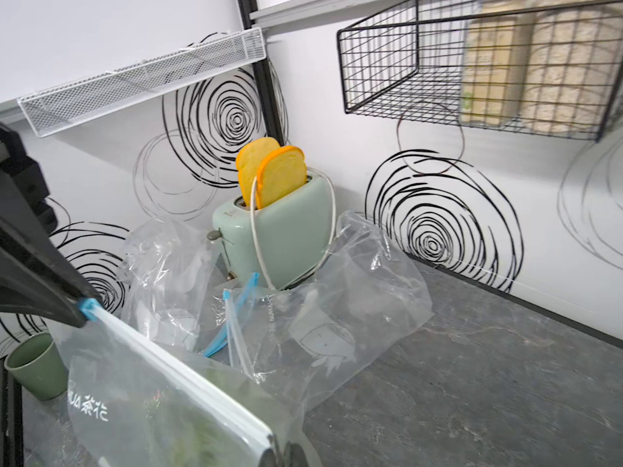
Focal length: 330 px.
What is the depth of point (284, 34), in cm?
68.8
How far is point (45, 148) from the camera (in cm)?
61.2
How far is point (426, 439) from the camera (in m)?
0.394
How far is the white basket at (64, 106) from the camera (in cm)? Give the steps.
Physical size ~ 46.7 cm
Opposite edges: (27, 118), (264, 46)
Size in the image = sqrt((264 - 27)**2 + (118 - 46)**2) = 248 px
Distance = focal length * physical size / size in the image = 330 * 46.7 / 248 = 62.1 cm
